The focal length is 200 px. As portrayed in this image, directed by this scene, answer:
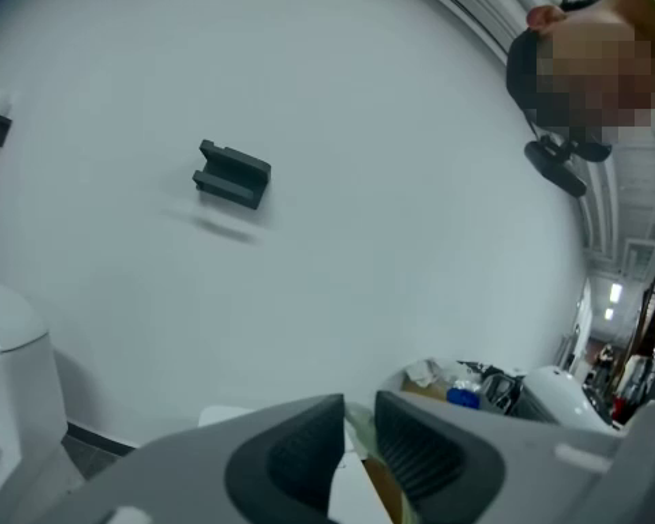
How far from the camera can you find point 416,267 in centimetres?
71.1

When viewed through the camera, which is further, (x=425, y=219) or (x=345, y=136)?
(x=425, y=219)

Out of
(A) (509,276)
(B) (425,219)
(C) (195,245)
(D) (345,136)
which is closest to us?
(C) (195,245)

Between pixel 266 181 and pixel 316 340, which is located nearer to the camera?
pixel 266 181

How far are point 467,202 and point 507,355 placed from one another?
3.778ft

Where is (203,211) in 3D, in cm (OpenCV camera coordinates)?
(-33.3, -14.1, 52.5)

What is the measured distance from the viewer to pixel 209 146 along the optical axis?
16.96 inches

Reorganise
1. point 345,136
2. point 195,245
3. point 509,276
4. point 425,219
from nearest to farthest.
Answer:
point 195,245 < point 345,136 < point 425,219 < point 509,276

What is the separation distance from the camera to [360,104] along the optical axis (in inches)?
24.07

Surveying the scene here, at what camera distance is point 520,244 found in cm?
92.2

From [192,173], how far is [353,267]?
1.761 feet

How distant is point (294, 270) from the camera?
0.600m

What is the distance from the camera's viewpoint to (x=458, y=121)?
72.8 cm

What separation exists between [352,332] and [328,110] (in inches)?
28.56

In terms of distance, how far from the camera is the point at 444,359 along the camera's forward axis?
78.4 centimetres

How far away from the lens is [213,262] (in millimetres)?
540

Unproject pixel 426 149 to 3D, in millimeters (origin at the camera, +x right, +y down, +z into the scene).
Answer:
(360, -443, 690)

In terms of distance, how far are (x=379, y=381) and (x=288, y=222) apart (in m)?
0.684

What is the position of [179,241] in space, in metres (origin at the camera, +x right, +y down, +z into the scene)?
(-0.402, -0.065, 0.511)

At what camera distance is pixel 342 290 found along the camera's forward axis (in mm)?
643

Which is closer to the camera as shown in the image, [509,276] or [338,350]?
[338,350]

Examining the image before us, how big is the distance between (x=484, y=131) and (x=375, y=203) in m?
0.782

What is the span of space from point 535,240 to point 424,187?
1.097 metres
